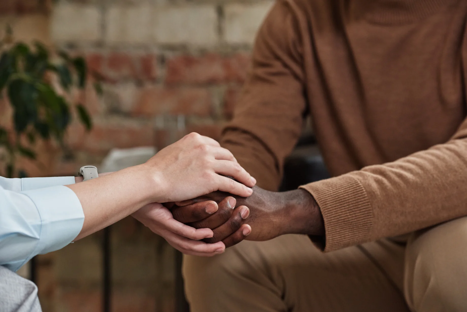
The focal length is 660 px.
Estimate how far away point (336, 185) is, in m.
1.182
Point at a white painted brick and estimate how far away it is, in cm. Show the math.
Position in the image: (186, 25)
Edges: (154, 24), (216, 26)
Size in the image = √((216 - 154)² + (26 - 24)²) = 62 px
True size ≈ 18.0 cm
Distance from the camera = focal length × true size / size in the image = 660 × 18.0 / 62 = 191.6 cm
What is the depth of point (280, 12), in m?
1.544
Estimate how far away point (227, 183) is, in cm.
114.9
